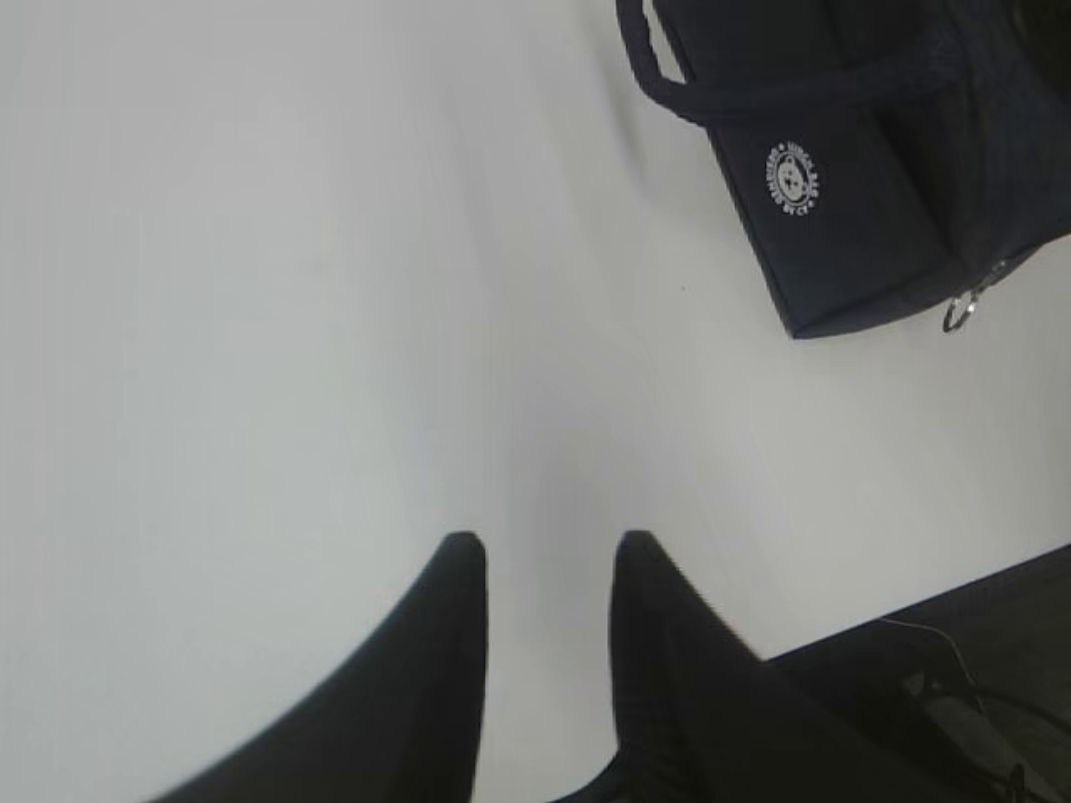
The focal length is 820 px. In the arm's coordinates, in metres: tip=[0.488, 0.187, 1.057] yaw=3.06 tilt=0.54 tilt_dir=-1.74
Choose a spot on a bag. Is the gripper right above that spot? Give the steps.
Bag: pixel (891, 134)
Spot straight below the gripper: (512, 537)
Offset right in the picture ≈ 0.138 m
Offset up in the picture ≈ 0.155 m
Picture right, in the arm's axes = (cos(yaw), sin(yaw)) = (cos(3.06), sin(3.06)) = (-0.997, 0.082)
Picture up, in the arm's axes = (-sin(yaw), cos(yaw)) = (-0.082, -0.997)
Move = offset right × picture right + offset up × picture up = 0.138 × (-0.997, 0.082) + 0.155 × (-0.082, -0.997) = (-0.150, -0.143) m
Goal = tip + move = (0.488, 0.187) + (-0.150, -0.143) = (0.338, 0.044) m
Length of the move = √((-0.150)² + (-0.143)²) = 0.207 m
Lined up (within 0.02 m)? 0.207 ≥ 0.02, so no
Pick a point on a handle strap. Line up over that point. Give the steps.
Handle strap: pixel (934, 59)
Spot straight below the gripper: (512, 537)
Offset right in the picture ≈ 0.126 m
Offset up in the picture ≈ 0.153 m
Picture right, in the arm's axes = (cos(yaw), sin(yaw)) = (cos(3.06), sin(3.06)) = (-0.997, 0.082)
Picture up, in the arm's axes = (-sin(yaw), cos(yaw)) = (-0.082, -0.997)
Move = offset right × picture right + offset up × picture up = 0.126 × (-0.997, 0.082) + 0.153 × (-0.082, -0.997) = (-0.138, -0.142) m
Goal = tip + move = (0.488, 0.187) + (-0.138, -0.142) = (0.350, 0.045) m
Length of the move = √((-0.138)² + (-0.142)²) = 0.198 m
Already lined up (within 0.02 m)? 0.198 ≥ 0.02, so no
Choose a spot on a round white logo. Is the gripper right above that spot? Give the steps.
Round white logo: pixel (790, 168)
Spot straight below the gripper: (512, 537)
Offset right in the picture ≈ 0.125 m
Offset up in the picture ≈ 0.170 m
Picture right, in the arm's axes = (cos(yaw), sin(yaw)) = (cos(3.06), sin(3.06)) = (-0.997, 0.082)
Picture up, in the arm's axes = (-sin(yaw), cos(yaw)) = (-0.082, -0.997)
Move = offset right × picture right + offset up × picture up = 0.125 × (-0.997, 0.082) + 0.170 × (-0.082, -0.997) = (-0.139, -0.159) m
Goal = tip + move = (0.488, 0.187) + (-0.139, -0.159) = (0.349, 0.028) m
Length of the move = √((-0.139)² + (-0.159)²) = 0.211 m
Lined up (within 0.02 m)? 0.211 ≥ 0.02, so no
